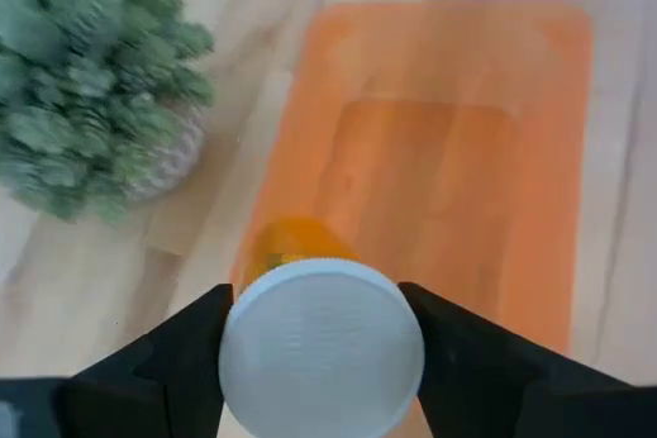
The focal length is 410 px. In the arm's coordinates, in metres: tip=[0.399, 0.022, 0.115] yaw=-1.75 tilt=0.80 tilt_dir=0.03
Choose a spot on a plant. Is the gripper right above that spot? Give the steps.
Plant: pixel (56, 77)
Going straight down, the gripper lands at: (320, 305)
Gap right in the picture ≈ -0.110 m
Gap up in the picture ≈ 0.105 m
Picture right, in the arm's axes = (cos(yaw), sin(yaw)) = (cos(-1.75), sin(-1.75)) = (-0.178, -0.984)
Picture up, in the arm's axes = (-sin(yaw), cos(yaw)) = (0.984, -0.178)
Move = gap right × picture right + gap up × picture up = -0.110 × (-0.178, -0.984) + 0.105 × (0.984, -0.178) = (0.123, 0.090) m
Target = tip + move = (0.399, 0.022) + (0.123, 0.090) = (0.522, 0.112) m
Length of the move = √(0.123² + 0.090²) = 0.152 m
Lined up (within 0.02 m)? 0.152 ≥ 0.02, so no
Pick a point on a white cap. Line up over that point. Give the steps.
White cap: pixel (320, 362)
Going straight down, the gripper lands at: (320, 305)
Gap right in the picture ≈ 0.002 m
Gap up in the picture ≈ -0.017 m
Picture right, in the arm's axes = (cos(yaw), sin(yaw)) = (cos(-1.75), sin(-1.75)) = (-0.178, -0.984)
Picture up, in the arm's axes = (-sin(yaw), cos(yaw)) = (0.984, -0.178)
Move = gap right × picture right + gap up × picture up = 0.002 × (-0.178, -0.984) + (-0.017) × (0.984, -0.178) = (-0.017, 0.001) m
Target = tip + move = (0.399, 0.022) + (-0.017, 0.001) = (0.382, 0.023) m
Length of the move = √((-0.017)² + 0.001²) = 0.017 m
Lined up already (within 0.02 m)? 0.017 < 0.02, so yes
